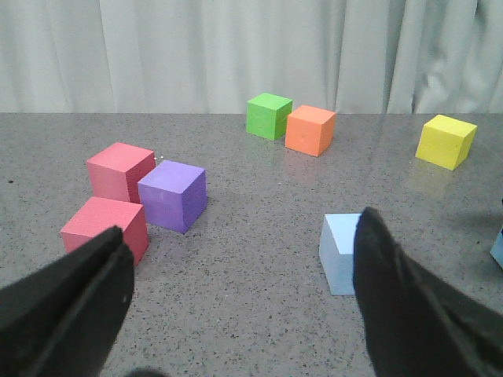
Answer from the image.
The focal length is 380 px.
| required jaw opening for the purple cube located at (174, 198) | 0.091 metres |
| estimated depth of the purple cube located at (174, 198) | 0.445 metres |
